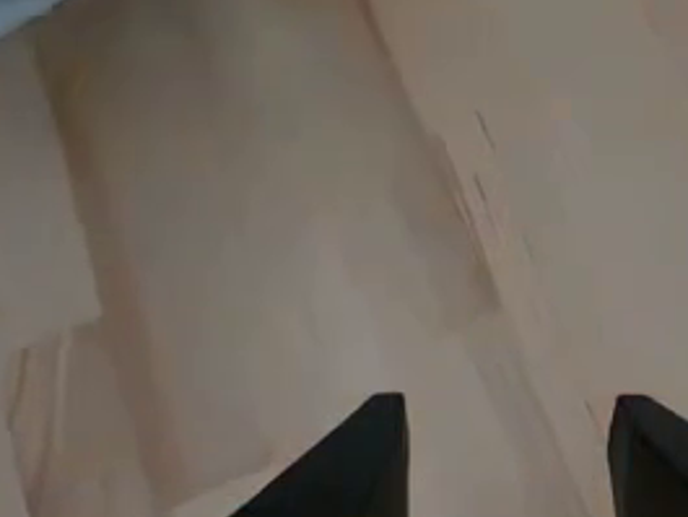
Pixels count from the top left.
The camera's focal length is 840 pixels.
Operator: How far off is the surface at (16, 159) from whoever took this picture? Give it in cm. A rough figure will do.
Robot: 36
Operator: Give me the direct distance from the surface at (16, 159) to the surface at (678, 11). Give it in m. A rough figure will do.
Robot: 0.27
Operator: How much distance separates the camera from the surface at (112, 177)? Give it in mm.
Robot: 344
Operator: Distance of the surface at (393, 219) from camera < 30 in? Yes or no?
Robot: Yes
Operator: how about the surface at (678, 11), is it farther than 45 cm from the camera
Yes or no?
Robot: No
